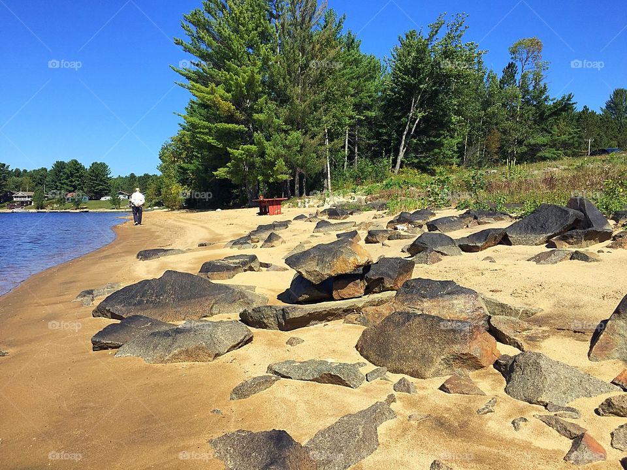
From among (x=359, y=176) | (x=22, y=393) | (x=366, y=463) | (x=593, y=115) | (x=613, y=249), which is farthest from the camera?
(x=593, y=115)

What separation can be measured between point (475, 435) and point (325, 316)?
2475mm

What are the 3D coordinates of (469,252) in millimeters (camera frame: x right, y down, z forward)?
(2786, 310, 7340)

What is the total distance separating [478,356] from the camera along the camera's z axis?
345 centimetres

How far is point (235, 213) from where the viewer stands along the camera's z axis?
2500 centimetres

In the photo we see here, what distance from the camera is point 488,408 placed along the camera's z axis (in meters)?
2.88

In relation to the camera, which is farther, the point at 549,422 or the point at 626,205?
the point at 626,205

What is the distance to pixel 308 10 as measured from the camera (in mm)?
26531

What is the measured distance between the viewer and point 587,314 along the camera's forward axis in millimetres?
4199

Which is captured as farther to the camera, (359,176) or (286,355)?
(359,176)

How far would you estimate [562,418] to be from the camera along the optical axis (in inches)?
106

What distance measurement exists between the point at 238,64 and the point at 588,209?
80.0 ft

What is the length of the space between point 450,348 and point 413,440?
1051 mm

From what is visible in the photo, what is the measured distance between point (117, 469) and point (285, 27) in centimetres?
2920

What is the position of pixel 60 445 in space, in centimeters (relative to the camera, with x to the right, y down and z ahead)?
(-177, 147, 287)

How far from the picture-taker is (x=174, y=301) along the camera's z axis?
562 cm

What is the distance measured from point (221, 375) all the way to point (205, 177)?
3170cm

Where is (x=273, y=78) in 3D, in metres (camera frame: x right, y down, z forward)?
(-2.57, -10.20, 26.64)

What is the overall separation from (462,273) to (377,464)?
159 inches

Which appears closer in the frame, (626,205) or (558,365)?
(558,365)

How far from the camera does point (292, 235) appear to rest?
12.4 metres

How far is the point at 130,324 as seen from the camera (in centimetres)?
482

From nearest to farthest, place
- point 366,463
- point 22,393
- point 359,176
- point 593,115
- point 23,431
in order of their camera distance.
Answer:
1. point 366,463
2. point 23,431
3. point 22,393
4. point 359,176
5. point 593,115
